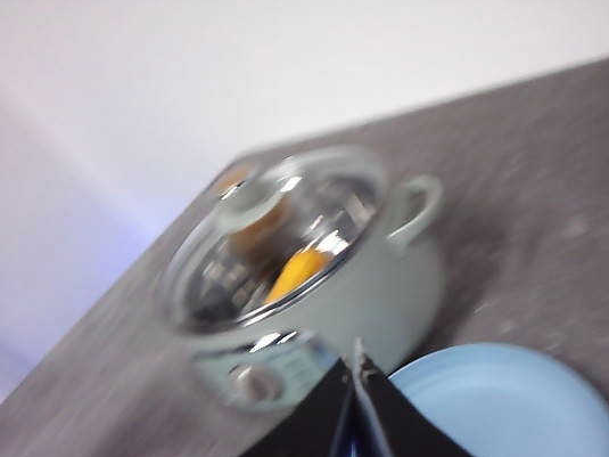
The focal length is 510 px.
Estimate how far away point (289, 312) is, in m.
0.36
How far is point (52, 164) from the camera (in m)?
1.15
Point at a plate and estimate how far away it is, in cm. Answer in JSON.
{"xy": [509, 402], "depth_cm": 37.0}
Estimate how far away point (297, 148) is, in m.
0.98
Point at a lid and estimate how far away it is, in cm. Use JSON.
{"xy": [286, 222], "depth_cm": 54.9}
